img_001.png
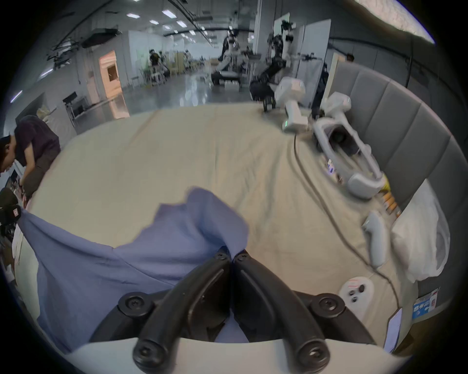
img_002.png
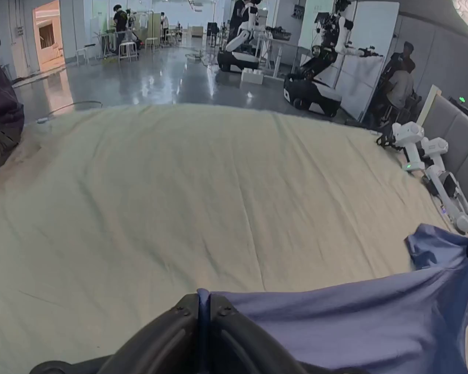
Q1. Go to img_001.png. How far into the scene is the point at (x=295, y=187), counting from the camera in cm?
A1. 27.8 centimetres.

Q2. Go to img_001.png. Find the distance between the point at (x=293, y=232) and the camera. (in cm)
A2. 21.6 centimetres.

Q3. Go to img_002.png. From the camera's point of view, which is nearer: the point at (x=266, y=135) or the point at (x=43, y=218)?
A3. The point at (x=43, y=218).

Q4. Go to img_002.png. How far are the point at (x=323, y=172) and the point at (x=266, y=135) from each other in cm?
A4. 18.6 centimetres.

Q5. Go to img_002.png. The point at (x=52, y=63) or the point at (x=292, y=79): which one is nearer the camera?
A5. The point at (x=292, y=79).

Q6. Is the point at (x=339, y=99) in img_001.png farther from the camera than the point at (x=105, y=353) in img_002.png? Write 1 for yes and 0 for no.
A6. 1

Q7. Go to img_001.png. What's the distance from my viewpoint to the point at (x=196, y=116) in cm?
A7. 47.7 centimetres.

